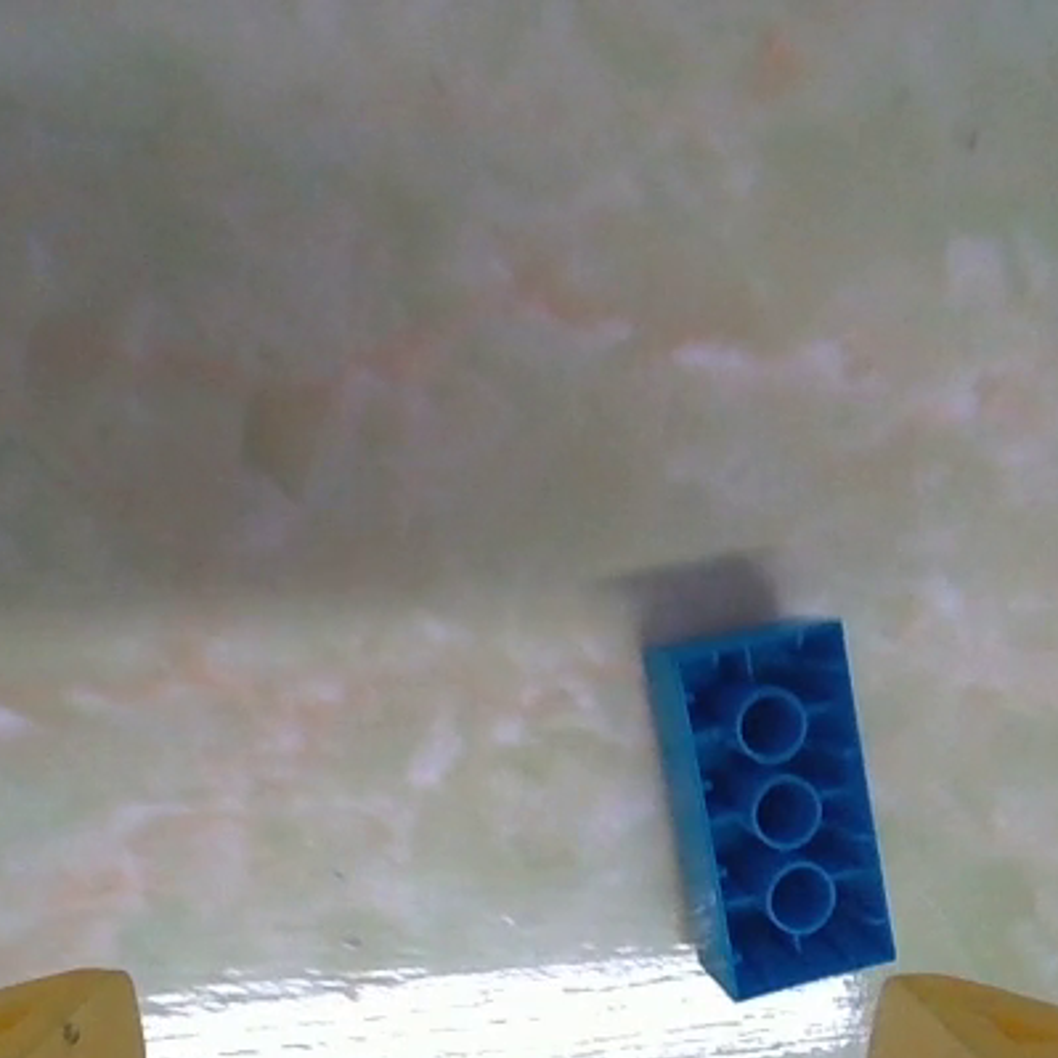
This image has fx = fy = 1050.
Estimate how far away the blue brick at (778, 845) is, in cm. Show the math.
Actual size ~ 6.5 cm
Opposite edges: (741, 631), (802, 981)
Size in pixels = sqrt((802 - 741)**2 + (981 - 631)**2) = 355 px
Depth = focal length * actual size / size in pixels = 1050 * 6.5 / 355 = 19.2 cm
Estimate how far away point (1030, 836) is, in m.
0.22
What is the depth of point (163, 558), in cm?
18.8
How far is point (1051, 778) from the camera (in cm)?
21.8
